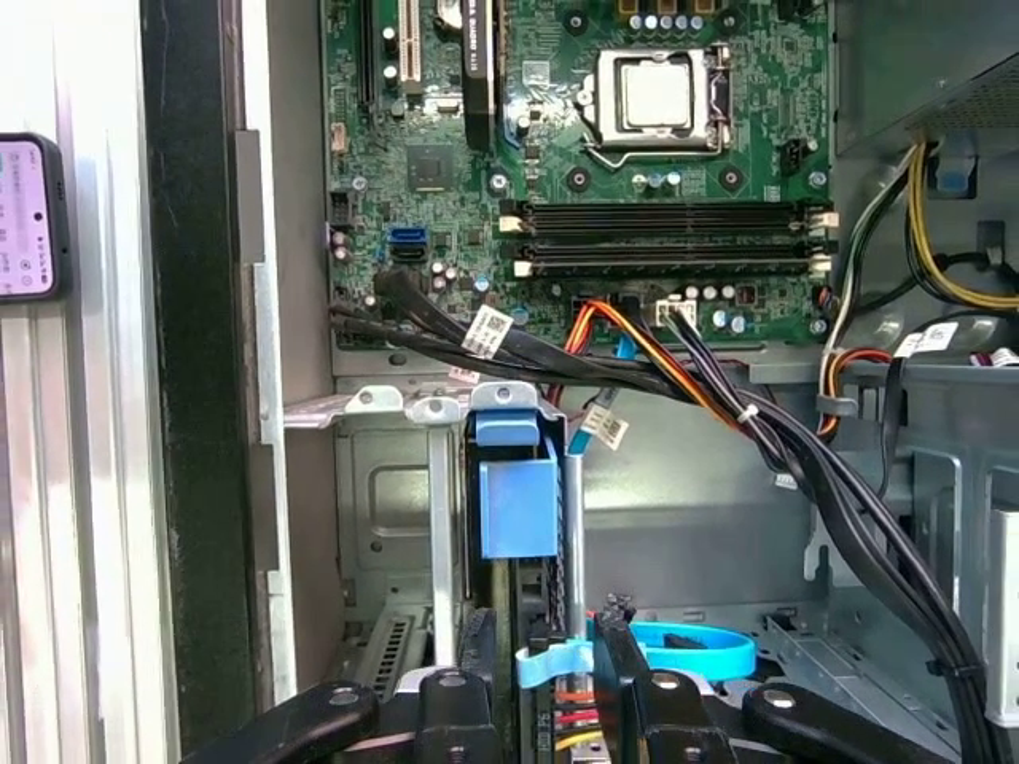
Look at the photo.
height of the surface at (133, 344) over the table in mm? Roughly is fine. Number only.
0
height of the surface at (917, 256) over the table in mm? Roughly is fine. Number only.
40
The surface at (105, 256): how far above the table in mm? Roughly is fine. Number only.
0
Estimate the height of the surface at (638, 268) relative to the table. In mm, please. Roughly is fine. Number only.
27
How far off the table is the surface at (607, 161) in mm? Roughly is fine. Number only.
18
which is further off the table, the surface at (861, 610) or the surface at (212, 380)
surface at (212, 380)
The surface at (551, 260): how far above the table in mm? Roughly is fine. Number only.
31
